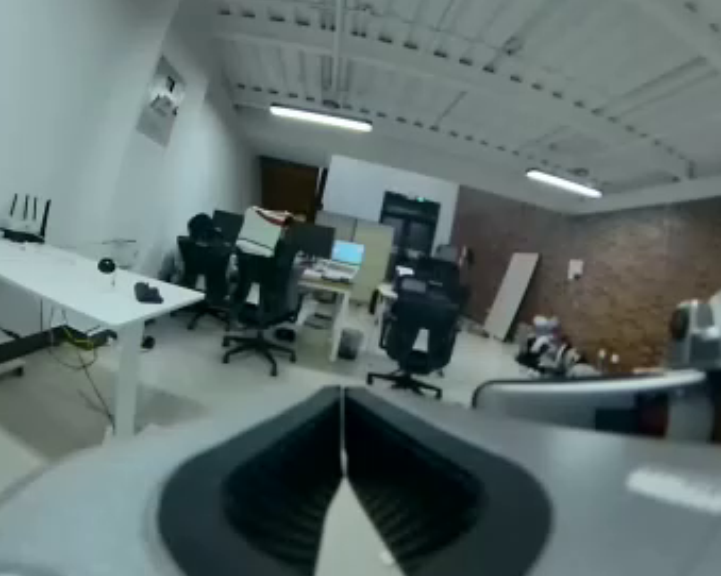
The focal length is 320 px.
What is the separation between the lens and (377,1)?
67.43 inches

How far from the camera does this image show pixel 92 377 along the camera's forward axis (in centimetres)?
148.4

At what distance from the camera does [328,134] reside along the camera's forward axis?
403.4cm

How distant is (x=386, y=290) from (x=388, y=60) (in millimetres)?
2081

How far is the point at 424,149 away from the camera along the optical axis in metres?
4.147

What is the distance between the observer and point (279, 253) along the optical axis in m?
2.204

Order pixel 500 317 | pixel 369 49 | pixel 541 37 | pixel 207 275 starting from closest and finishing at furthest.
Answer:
pixel 541 37, pixel 369 49, pixel 207 275, pixel 500 317

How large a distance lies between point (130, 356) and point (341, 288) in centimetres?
194.4

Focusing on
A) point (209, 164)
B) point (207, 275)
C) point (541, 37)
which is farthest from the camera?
point (209, 164)

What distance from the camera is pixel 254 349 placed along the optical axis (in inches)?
99.58

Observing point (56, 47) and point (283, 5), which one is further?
point (283, 5)

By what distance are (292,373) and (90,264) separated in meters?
1.681

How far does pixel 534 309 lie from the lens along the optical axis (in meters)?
5.301

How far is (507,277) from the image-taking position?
19.196ft

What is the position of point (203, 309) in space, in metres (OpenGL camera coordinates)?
(-1.502, -0.240, -2.889)

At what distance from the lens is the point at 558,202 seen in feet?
14.817

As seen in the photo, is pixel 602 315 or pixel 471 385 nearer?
pixel 471 385

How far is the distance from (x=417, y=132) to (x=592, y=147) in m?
2.177

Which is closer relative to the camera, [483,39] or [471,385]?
[483,39]

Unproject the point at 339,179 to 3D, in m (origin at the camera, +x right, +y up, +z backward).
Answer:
(-0.318, 1.692, -4.794)

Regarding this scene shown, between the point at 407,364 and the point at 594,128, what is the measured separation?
2.749 metres

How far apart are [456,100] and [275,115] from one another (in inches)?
96.00

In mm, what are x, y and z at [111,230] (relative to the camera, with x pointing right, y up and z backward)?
(-1619, 324, -1713)
